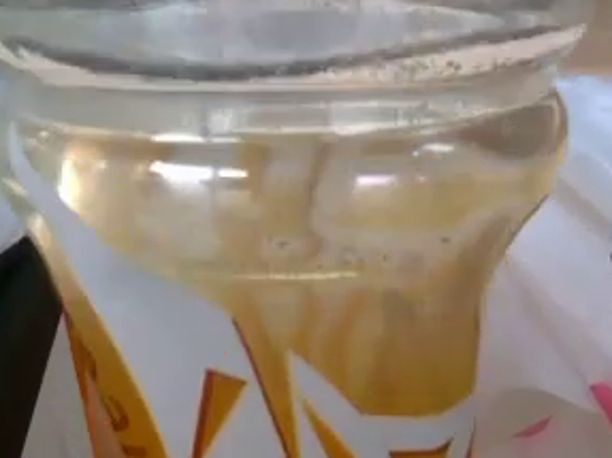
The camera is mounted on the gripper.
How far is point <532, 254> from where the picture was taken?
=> about 165 mm
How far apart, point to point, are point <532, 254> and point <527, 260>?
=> about 2 mm
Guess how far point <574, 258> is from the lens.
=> about 161 mm
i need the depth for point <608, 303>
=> about 163 mm
